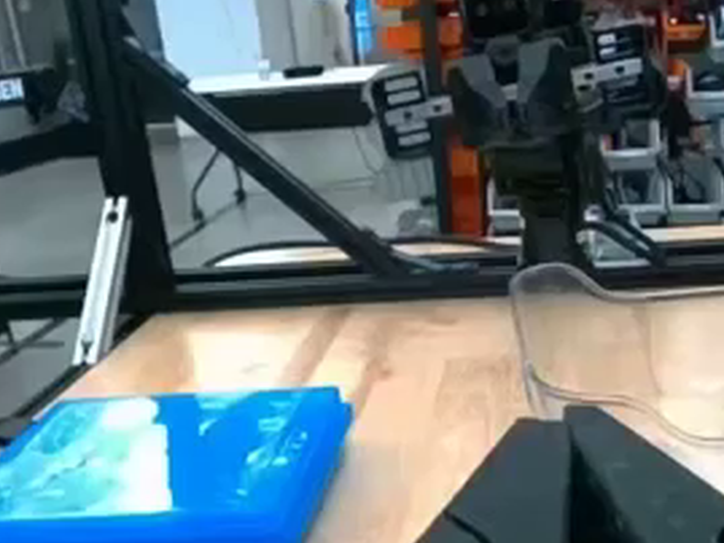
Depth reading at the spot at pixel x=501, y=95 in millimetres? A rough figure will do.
Around 537 millimetres.
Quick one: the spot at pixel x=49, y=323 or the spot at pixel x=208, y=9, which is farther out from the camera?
The spot at pixel x=208, y=9.
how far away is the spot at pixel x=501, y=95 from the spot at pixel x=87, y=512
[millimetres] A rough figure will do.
Around 326 millimetres.
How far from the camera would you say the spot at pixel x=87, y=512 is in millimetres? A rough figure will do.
Around 428 millimetres.
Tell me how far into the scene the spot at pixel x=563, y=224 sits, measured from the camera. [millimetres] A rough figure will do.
Around 706 millimetres.
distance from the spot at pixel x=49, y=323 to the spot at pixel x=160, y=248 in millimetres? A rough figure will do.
Around 126 millimetres.
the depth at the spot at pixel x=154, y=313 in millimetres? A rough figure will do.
Around 798 millimetres.
